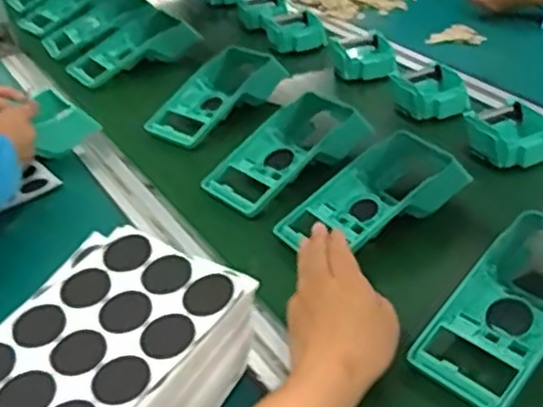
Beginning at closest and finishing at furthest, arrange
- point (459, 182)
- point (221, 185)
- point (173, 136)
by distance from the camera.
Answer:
point (459, 182)
point (221, 185)
point (173, 136)

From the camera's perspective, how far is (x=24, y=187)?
738 mm

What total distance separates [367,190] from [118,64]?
48.0cm

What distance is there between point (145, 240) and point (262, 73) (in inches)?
17.21

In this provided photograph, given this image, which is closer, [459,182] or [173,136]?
[459,182]

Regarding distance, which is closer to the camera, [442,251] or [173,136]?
[442,251]

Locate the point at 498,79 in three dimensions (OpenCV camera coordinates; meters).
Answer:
(0.322, -0.176, 0.959)

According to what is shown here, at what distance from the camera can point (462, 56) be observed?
98.2 centimetres

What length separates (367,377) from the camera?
46.2 cm

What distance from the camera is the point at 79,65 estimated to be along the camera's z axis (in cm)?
102.2

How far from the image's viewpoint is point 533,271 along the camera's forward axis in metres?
0.602

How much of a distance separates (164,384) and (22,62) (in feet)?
2.650

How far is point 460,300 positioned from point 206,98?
46.8cm

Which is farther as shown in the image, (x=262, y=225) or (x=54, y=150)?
(x=54, y=150)

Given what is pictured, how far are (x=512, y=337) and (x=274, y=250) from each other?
0.775ft

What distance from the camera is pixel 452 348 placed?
1.745 feet

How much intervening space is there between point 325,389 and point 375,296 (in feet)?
0.317

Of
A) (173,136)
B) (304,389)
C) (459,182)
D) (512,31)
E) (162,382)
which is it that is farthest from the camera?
(512,31)

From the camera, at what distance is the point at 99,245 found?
0.486 metres

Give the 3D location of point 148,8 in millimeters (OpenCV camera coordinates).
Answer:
(-191, -303, 1075)

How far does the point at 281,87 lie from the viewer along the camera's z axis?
37.33 inches

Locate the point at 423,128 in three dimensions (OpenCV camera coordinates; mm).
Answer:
(185, -91, 827)

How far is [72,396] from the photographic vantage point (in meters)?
0.390
